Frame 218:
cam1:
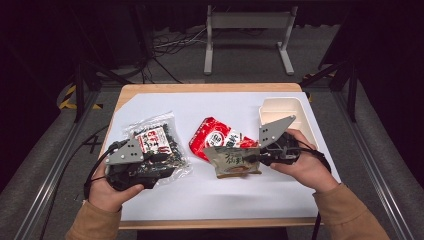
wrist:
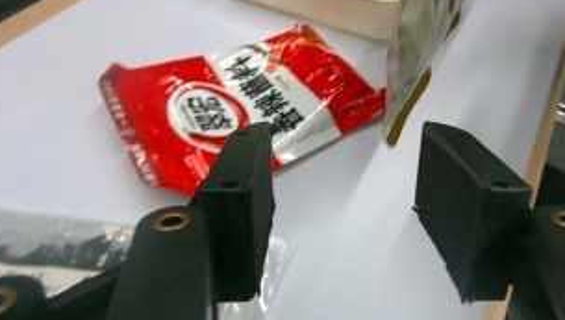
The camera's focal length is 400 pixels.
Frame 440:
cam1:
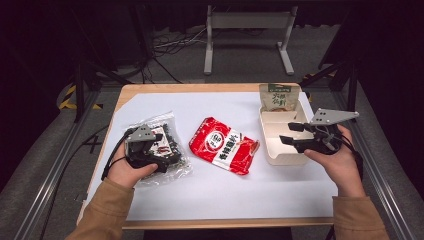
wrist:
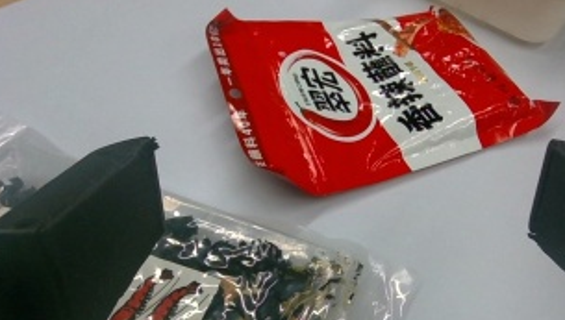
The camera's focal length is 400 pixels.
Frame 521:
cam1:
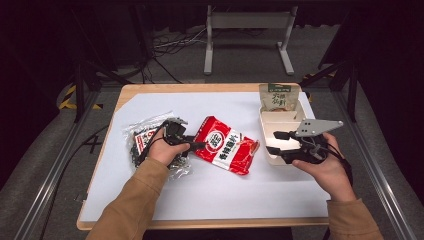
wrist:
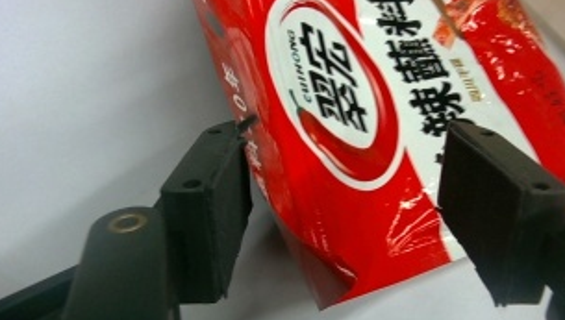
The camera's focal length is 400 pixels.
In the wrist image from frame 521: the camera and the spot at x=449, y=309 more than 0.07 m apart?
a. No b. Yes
b
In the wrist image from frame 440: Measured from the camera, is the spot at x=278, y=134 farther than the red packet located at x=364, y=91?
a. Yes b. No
b
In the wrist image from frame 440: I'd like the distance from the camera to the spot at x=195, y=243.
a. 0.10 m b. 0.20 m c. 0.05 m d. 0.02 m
b
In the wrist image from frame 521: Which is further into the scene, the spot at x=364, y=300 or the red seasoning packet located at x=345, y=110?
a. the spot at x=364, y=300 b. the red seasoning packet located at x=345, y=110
b
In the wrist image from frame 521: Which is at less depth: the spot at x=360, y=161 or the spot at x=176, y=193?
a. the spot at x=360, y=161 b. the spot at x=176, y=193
b
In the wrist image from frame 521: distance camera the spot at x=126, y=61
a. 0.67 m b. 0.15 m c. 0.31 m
b
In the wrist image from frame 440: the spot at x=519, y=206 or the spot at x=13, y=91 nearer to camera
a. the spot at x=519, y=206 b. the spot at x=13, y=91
a
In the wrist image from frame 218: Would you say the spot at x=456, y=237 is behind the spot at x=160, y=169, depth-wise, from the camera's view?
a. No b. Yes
a
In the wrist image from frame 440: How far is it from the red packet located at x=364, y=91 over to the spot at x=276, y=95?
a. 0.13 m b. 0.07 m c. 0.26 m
b
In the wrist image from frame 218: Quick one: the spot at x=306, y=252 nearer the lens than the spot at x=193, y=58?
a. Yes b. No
a
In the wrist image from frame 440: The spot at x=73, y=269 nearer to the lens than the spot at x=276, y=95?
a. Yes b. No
a
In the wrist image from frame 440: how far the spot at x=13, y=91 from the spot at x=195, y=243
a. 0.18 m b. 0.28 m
a
